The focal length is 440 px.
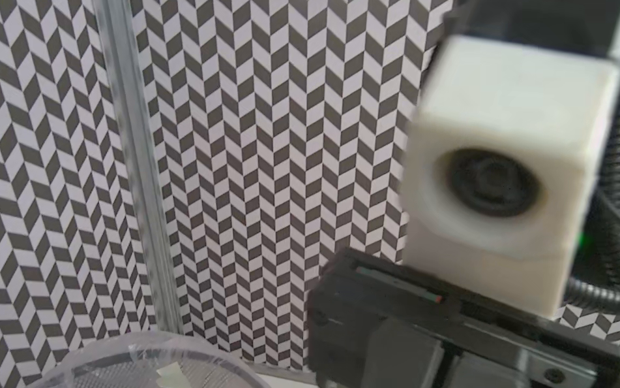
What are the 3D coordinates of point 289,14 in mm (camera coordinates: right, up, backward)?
(-23, 202, -611)

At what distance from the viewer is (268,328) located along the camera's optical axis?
2.594ft

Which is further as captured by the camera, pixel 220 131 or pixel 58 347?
pixel 220 131

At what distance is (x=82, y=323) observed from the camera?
0.608 meters

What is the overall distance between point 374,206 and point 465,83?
0.590 m

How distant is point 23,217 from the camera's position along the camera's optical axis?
51.9cm

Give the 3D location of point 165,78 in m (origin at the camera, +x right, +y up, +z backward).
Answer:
(-0.199, 0.143, -0.671)

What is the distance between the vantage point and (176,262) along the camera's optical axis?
782mm

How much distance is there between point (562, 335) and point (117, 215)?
662mm

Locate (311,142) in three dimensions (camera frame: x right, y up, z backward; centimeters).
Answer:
(0.7, 6.2, -65.7)

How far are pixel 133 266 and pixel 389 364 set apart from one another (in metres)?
0.676

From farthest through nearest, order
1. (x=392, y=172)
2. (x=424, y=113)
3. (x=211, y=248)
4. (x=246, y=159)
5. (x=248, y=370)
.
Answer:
1. (x=211, y=248)
2. (x=246, y=159)
3. (x=392, y=172)
4. (x=248, y=370)
5. (x=424, y=113)

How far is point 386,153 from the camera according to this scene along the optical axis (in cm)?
63.8

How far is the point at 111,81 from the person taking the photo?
654 millimetres

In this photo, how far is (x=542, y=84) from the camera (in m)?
0.078

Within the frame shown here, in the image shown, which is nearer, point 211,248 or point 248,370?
point 248,370

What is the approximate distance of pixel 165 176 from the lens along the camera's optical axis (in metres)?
0.725

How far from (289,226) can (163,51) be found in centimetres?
28.7

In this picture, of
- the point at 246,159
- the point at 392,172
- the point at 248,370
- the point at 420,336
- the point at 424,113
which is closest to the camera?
the point at 424,113

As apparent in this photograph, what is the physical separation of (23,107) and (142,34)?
0.197 meters

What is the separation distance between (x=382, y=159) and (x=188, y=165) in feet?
0.985

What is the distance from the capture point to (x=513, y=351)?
0.385 ft
